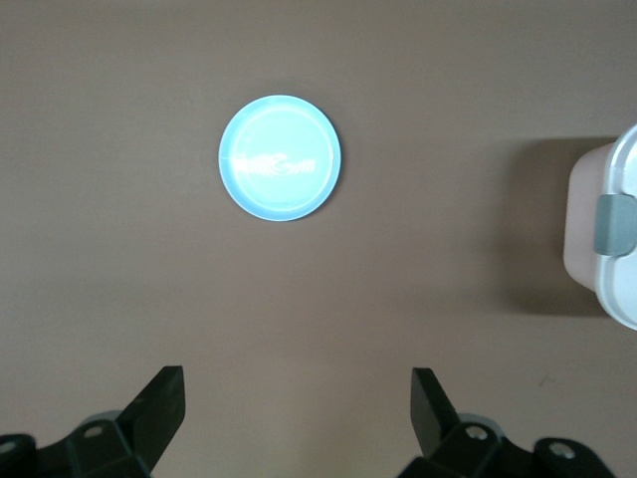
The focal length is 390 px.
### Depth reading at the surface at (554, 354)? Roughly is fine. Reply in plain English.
The camera's distance to the surface at (554, 354) comes out to 58 centimetres.

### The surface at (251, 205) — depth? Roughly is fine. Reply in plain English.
From the look of it, the surface at (251, 205) is 60 centimetres from the camera.

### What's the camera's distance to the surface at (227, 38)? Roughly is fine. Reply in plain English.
Along the camera's viewing axis, the surface at (227, 38) is 58 centimetres out.

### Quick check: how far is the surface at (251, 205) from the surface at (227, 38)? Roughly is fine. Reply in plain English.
In the real scene, the surface at (251, 205) and the surface at (227, 38) are separated by 25 centimetres, point to point.

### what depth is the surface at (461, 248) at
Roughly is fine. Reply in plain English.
From the viewpoint of this photo, the surface at (461, 248) is 58 centimetres away.

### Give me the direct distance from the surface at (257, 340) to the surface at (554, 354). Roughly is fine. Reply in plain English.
The 3D distance between the surface at (257, 340) and the surface at (554, 354) comes to 46 centimetres.

